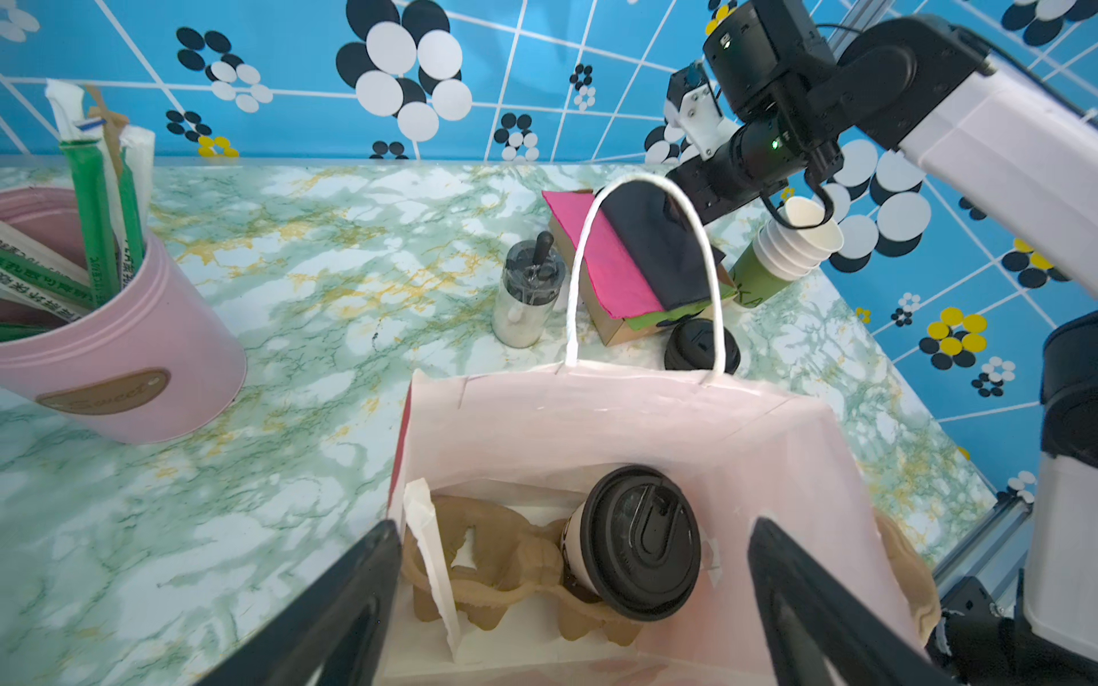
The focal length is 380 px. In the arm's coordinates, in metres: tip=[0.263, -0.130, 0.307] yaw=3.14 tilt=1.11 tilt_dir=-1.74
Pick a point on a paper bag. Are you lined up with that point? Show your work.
Paper bag: pixel (749, 444)
Where the gripper would land if lowered vertically: (472, 583)
Error right in the picture ~ 0.150 m
Error up in the picture ~ 0.064 m
Picture right, in the arm's axes = (cos(yaw), sin(yaw)) = (cos(3.14), sin(3.14)) = (-1.000, 0.002)
Picture up, in the arm's axes = (-sin(yaw), cos(yaw)) = (-0.002, -1.000)
Move = error right * picture right + error up * picture up = 0.150 * (-1.000, 0.002) + 0.064 * (-0.002, -1.000) = (-0.150, -0.064) m
Goal = tip + move = (0.263, -0.130) + (-0.150, -0.064) = (0.113, -0.194) m
Length of the move = sqrt((-0.150)**2 + (-0.064)**2) = 0.163 m
Lined up (within 0.02 m)? 0.163 >= 0.02, so no
